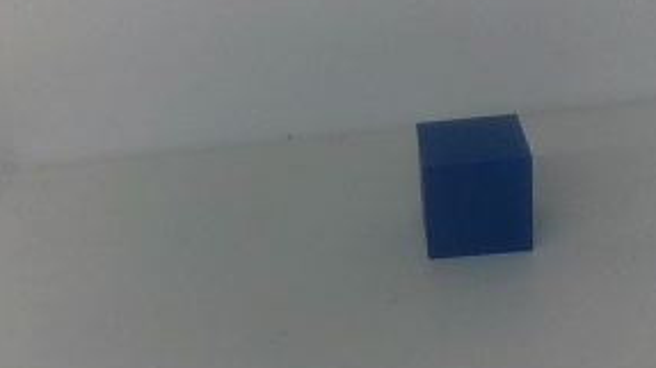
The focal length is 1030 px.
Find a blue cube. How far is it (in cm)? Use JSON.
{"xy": [474, 149], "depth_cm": 49.4}
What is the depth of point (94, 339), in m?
0.493
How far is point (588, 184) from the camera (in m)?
0.566
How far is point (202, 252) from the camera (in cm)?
55.2
